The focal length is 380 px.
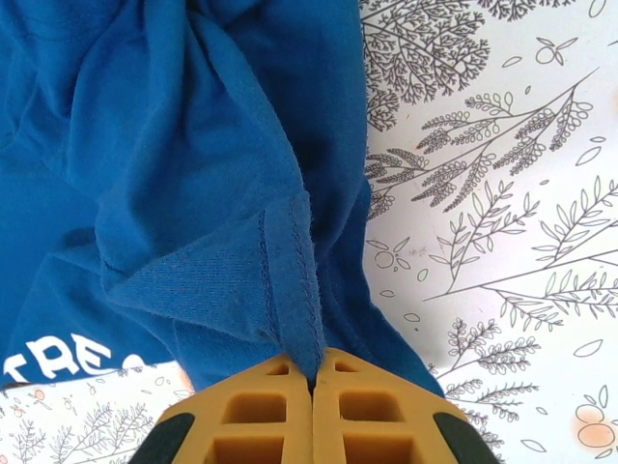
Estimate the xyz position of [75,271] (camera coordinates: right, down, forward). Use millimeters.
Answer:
(-137, 23, 221)

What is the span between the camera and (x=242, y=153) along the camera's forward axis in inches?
6.15

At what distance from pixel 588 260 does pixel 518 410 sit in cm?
7.2

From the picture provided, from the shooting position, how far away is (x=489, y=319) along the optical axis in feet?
0.529

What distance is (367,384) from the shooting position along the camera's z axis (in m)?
0.073

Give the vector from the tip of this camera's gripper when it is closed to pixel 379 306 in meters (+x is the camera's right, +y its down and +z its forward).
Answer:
(0.032, 0.001, 0.082)

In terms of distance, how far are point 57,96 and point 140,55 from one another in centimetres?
5.5

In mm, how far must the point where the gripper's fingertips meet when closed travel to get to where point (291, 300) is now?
18

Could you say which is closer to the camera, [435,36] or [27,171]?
[435,36]

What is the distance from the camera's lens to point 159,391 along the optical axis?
0.760ft

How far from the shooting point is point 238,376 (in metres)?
0.077

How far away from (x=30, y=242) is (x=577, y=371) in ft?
0.958

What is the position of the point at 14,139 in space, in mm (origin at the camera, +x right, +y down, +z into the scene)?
(-166, -51, 211)

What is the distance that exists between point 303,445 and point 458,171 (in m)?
0.127

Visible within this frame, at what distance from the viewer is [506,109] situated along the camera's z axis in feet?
0.470

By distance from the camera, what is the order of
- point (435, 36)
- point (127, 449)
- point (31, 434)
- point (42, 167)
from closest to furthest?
point (435, 36)
point (42, 167)
point (127, 449)
point (31, 434)

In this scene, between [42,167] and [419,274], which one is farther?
[42,167]

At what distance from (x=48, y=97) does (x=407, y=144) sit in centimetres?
18.1

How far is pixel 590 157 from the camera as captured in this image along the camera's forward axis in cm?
13.8

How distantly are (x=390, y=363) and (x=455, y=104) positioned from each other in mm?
110

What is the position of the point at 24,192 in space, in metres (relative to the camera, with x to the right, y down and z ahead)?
(-0.165, -0.022, 0.218)

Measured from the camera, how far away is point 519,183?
0.147 metres

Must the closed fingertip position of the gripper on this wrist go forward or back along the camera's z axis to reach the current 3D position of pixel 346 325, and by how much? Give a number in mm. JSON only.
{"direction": "forward", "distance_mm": 77}

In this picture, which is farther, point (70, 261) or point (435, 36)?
point (70, 261)

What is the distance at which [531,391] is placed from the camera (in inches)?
6.37

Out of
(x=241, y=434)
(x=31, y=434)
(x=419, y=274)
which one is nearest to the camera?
(x=241, y=434)

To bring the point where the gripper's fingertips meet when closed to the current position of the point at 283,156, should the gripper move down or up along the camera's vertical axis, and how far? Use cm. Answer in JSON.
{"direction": "up", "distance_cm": 6.2}
